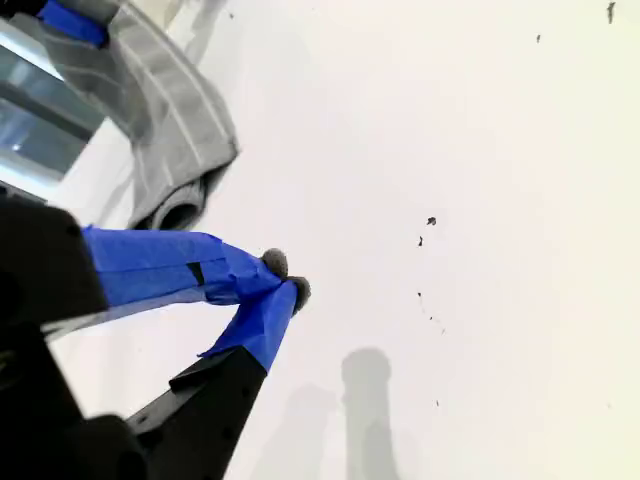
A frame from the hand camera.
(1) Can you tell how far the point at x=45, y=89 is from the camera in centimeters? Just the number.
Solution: 210.8
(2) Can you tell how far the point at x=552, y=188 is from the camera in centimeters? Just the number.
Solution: 14.9
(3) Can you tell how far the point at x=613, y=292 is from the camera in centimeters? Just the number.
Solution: 12.4
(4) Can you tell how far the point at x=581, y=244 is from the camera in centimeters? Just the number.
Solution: 13.6
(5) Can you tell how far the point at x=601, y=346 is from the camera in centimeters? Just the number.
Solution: 12.1
